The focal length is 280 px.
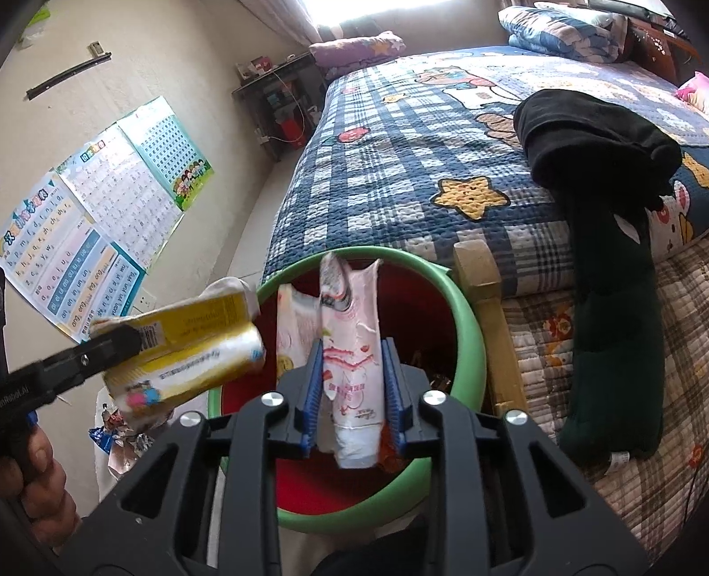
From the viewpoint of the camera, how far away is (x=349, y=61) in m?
1.353

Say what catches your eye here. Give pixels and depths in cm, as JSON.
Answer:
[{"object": "flattened pink-and-white wrapper", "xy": [353, 355], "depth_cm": 11.6}]

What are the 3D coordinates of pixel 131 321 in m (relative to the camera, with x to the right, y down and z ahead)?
(-0.122, 0.020, 0.113)

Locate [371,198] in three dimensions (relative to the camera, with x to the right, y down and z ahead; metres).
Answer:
(0.024, -0.124, 0.365)

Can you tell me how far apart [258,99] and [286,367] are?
245.2 cm

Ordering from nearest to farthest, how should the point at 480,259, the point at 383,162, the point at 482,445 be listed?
1. the point at 482,445
2. the point at 480,259
3. the point at 383,162

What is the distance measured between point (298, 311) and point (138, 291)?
3.318ft

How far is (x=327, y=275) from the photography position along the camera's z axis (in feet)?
0.459

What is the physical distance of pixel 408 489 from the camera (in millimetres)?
104

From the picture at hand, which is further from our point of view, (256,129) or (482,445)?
(256,129)

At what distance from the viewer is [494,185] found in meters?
0.309

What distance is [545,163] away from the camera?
0.220m

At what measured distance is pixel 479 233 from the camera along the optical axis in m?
0.281

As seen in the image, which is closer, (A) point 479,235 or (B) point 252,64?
(A) point 479,235

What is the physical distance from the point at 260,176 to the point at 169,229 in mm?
1000

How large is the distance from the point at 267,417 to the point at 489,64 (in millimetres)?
1285

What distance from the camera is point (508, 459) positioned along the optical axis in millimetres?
53

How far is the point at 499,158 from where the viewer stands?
0.345 m
